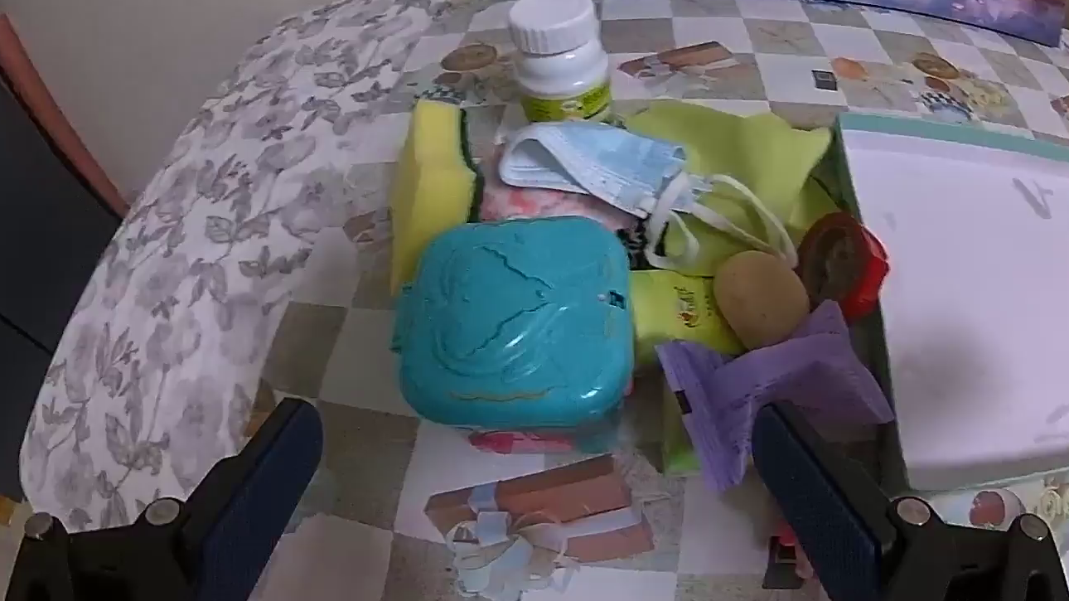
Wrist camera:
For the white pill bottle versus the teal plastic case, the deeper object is the white pill bottle.
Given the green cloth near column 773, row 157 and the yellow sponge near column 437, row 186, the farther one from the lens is the green cloth.
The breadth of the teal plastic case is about 8.5 cm.
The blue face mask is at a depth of 21.8 cm.
